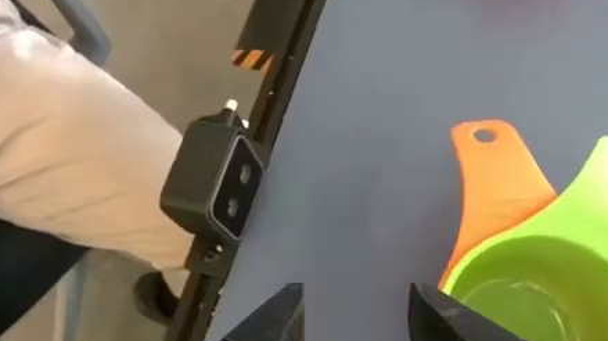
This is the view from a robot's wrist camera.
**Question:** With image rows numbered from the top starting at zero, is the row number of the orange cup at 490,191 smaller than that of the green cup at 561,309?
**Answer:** yes

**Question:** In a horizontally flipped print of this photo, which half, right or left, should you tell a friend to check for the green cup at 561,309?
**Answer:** left

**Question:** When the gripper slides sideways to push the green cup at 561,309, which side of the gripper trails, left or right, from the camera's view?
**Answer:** left

